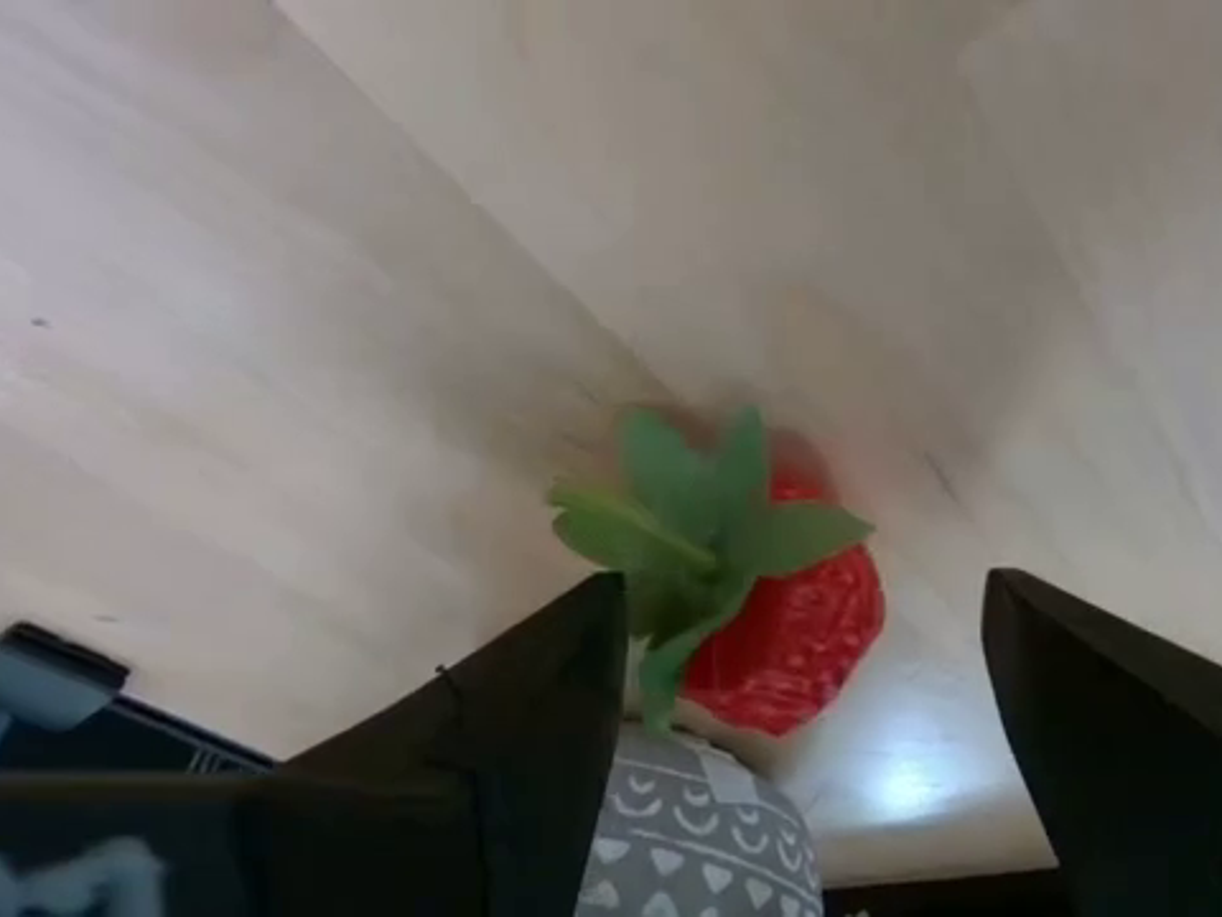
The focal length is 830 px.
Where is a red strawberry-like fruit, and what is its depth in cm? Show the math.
Position in the image: (767, 671)
Edge pixels: (723, 720), (871, 558)
Span in pixels = √((871 − 723)² + (720 − 558)²) = 219 px
Actual span ≈ 3.2 cm
Depth = focal length × actual span ÷ span in pixels = 830 × 3.2 ÷ 219 = 12.1 cm
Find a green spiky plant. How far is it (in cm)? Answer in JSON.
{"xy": [696, 533], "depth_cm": 11.4}
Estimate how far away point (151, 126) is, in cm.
8.4
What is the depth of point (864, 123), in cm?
7.7
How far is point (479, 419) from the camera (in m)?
0.113
